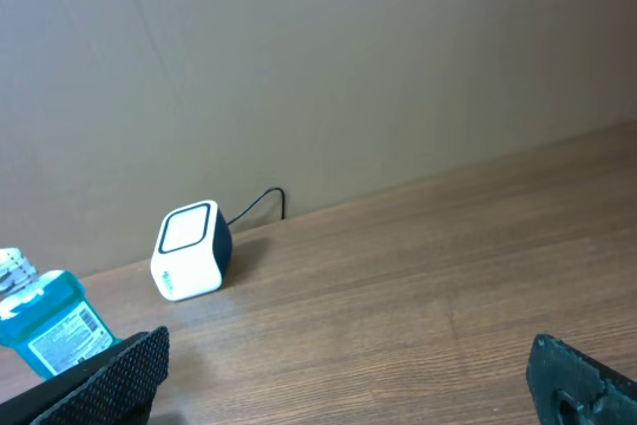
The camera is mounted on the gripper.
[request] Measured only along the gripper's pointing direction, how far away from the fingertips is the bottle?
[reply] 19.8 centimetres
[request] Does the bottle appear on the left or right relative to the tool tip?
[reply] Left
